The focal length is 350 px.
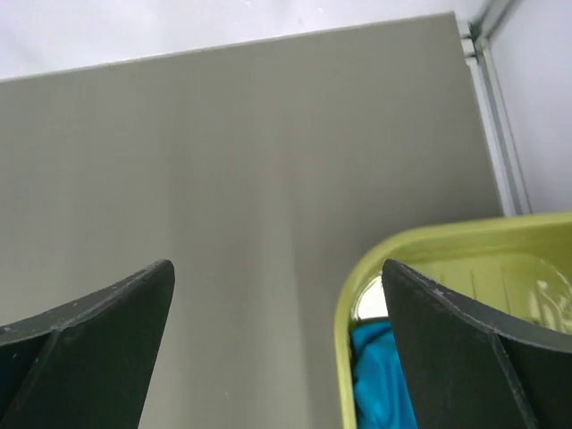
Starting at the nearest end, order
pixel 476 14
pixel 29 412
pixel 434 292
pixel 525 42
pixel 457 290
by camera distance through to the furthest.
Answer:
pixel 29 412 → pixel 434 292 → pixel 457 290 → pixel 525 42 → pixel 476 14

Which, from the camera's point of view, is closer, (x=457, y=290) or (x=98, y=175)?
(x=457, y=290)

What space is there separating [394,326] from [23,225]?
0.52m

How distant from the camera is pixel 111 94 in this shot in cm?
49.9

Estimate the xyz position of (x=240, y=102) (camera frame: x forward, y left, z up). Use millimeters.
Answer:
(476, 61, 157)

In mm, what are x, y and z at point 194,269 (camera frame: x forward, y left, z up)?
(436, 114, -65)

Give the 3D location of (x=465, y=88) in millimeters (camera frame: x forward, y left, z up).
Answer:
(450, -233, 168)

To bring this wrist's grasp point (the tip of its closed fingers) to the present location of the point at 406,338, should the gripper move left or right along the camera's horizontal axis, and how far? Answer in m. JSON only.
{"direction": "right", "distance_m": 0.045}

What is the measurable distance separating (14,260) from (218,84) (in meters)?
0.36

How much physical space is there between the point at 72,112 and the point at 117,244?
212mm

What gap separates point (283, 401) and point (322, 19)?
484 mm

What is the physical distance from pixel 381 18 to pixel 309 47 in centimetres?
10.5

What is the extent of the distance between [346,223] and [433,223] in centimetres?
10.4

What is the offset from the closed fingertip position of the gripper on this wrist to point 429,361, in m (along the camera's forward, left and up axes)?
(-0.047, -0.046, -0.022)

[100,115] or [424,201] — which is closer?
[424,201]

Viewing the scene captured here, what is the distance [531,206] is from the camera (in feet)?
1.41

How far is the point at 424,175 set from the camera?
17.01 inches

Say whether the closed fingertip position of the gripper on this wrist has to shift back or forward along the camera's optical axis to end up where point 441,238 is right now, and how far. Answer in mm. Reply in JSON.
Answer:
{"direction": "forward", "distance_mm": 109}

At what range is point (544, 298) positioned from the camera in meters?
0.37

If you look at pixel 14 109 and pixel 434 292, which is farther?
pixel 14 109

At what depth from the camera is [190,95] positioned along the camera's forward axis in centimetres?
48.5

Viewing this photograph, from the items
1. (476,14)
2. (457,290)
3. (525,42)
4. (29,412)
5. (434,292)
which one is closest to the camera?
(29,412)

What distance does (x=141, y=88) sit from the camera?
1.626 feet

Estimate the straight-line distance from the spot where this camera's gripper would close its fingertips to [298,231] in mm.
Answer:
285

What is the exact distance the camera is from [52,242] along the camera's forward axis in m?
0.46

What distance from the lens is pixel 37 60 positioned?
0.49 meters

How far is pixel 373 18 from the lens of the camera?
0.47m
